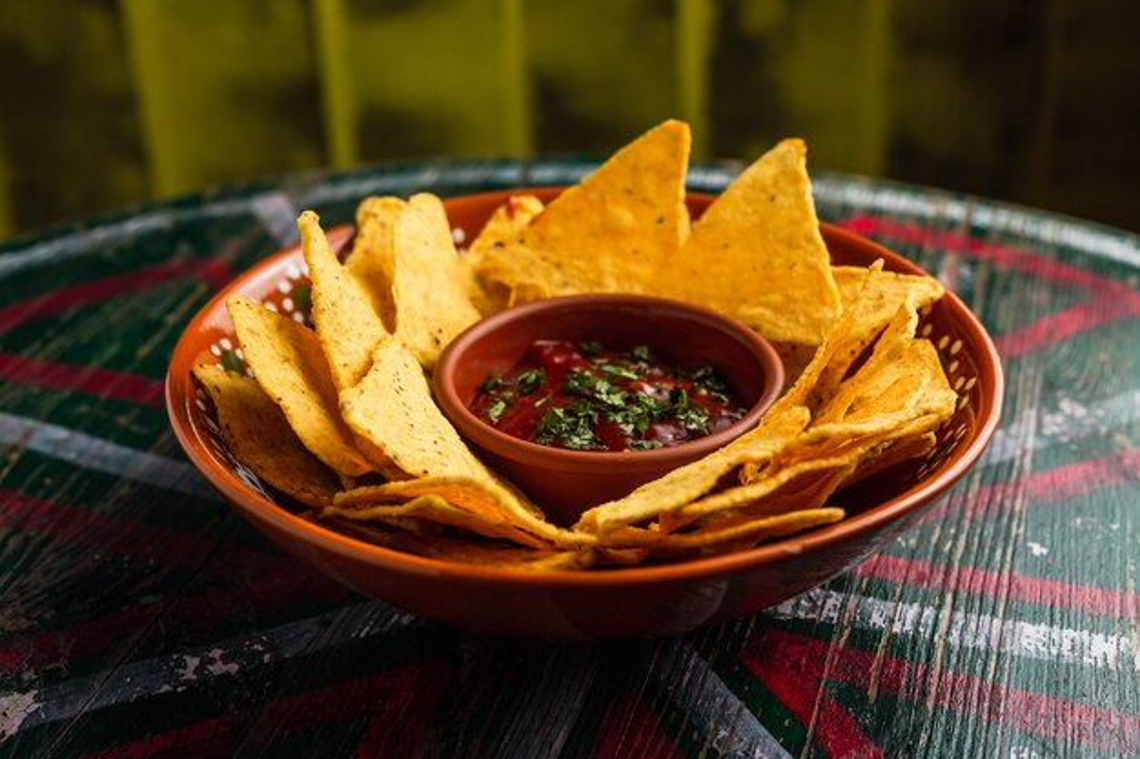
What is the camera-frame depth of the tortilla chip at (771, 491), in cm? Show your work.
Opposite edges: (660, 522), (848, 474)
Actual size parallel to the image plane ≈ 5.1 cm
Size in the image = sqrt((848 - 660)^2 + (522 - 474)^2) = 194 px
Focal length ≈ 1900 px
Distance = focal length * actual size / size in the image = 1900 * 5.1 / 194 = 49.9 cm
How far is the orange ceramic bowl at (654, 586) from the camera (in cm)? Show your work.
Opposite edges: (164, 392), (986, 450)
Actual size parallel to the image plane ≈ 20.9 cm
Size in the image = sqrt((986 - 164)^2 + (450 - 392)^2) = 824 px
Distance = focal length * actual size / size in the image = 1900 * 20.9 / 824 = 48.2 cm
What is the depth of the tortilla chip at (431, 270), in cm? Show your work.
Opposite edges: (402, 207), (445, 349)
Actual size parallel to the image plane ≈ 4.9 cm
Size in the image = sqrt((445 - 402)^2 + (349 - 207)^2) = 148 px
Distance = focal length * actual size / size in the image = 1900 * 4.9 / 148 = 62.9 cm
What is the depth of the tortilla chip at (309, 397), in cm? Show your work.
Opposite edges: (257, 302), (346, 477)
Actual size parallel to the image plane ≈ 5.7 cm
Size in the image = sqrt((346 - 257)^2 + (477 - 302)^2) = 196 px
Distance = focal length * actual size / size in the image = 1900 * 5.7 / 196 = 55.3 cm
